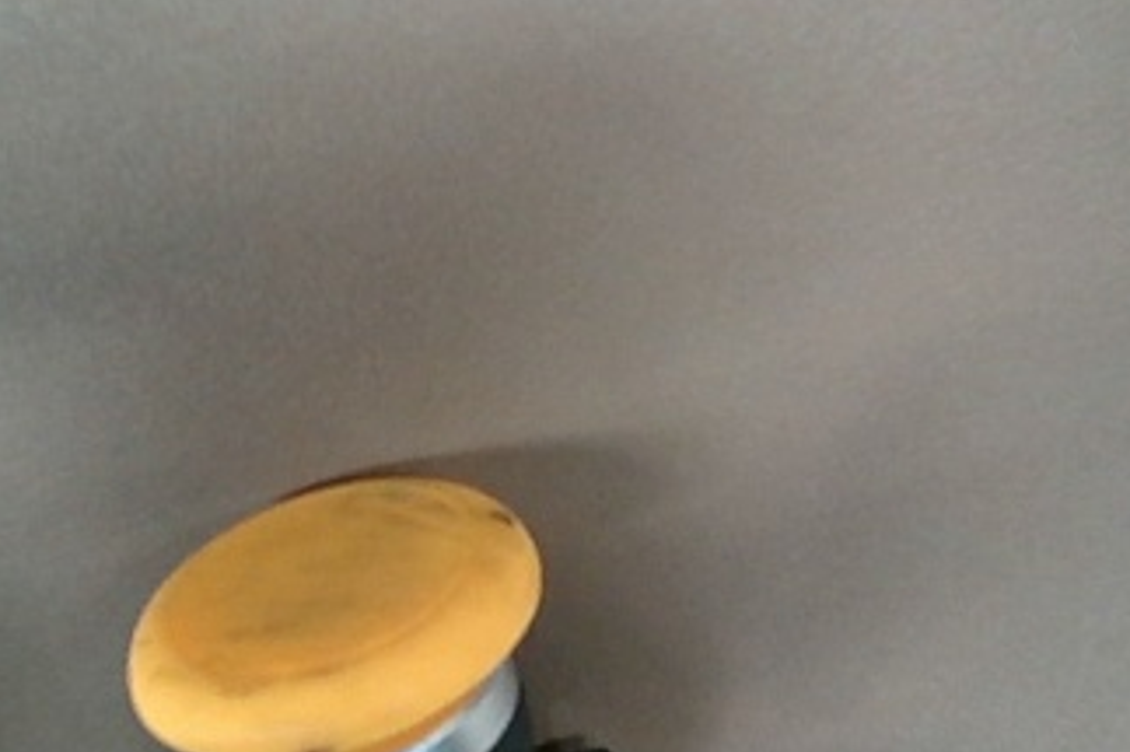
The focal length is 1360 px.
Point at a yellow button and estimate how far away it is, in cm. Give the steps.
Location: (337, 624)
Edges: (143, 725), (525, 534)
Span in pixels = sqrt((525 - 143)^2 + (725 - 534)^2) = 427 px
Actual span: about 3.9 cm
Depth = focal length * actual span / span in pixels = 1360 * 3.9 / 427 = 12.4 cm
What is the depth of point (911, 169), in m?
0.133
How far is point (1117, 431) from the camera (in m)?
0.145
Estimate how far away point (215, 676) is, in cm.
12.0
